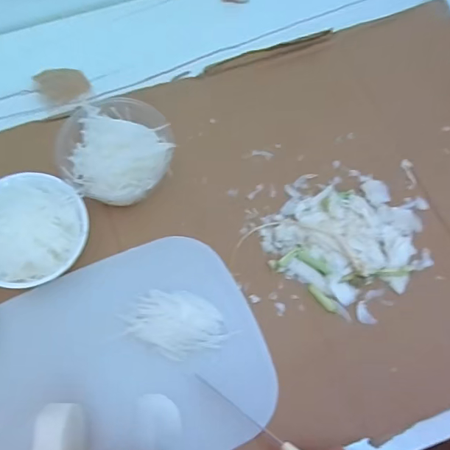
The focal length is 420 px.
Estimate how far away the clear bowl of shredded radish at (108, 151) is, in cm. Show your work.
Edges: (56, 148), (175, 148)
True span ≈ 12.0 cm
Span in the image = 175 - 56 = 119 px
Distance = focal length · true span / span in the image = 420 · 12.0 / 119 = 42.4 cm
